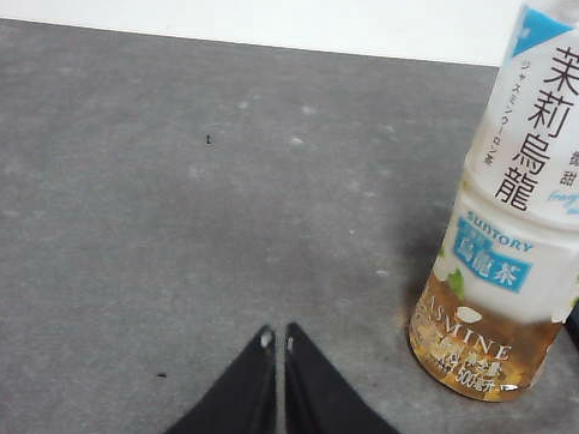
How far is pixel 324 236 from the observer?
363 millimetres

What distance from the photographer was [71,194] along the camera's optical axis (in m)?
0.37

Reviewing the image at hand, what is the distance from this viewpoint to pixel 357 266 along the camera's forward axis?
340 mm

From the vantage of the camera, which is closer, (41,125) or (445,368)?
(445,368)

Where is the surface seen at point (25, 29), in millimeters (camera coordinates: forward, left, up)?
(642, 313, 223)

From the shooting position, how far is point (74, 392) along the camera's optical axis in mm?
244

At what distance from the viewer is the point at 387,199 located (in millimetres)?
413

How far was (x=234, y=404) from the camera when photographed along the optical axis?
87 millimetres

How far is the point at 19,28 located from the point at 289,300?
0.54 m

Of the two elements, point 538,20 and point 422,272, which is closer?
point 538,20

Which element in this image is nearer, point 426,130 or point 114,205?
point 114,205

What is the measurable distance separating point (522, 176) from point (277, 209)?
0.672ft

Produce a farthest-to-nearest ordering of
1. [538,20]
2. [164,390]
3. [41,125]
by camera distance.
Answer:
1. [41,125]
2. [164,390]
3. [538,20]

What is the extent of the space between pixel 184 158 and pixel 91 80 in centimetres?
17.7

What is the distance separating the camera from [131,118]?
476mm

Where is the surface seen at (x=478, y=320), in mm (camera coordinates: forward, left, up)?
(238, -82, -45)

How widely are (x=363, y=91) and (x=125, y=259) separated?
1.206ft

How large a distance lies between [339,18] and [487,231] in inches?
20.74

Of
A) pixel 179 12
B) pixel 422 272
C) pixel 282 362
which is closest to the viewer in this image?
pixel 282 362

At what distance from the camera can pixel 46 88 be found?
0.51 m

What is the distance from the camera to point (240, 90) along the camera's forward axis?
0.56 m

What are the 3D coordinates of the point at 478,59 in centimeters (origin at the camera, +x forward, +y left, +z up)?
(72.5, -25.0, 20.9)

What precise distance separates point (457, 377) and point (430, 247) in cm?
12.3
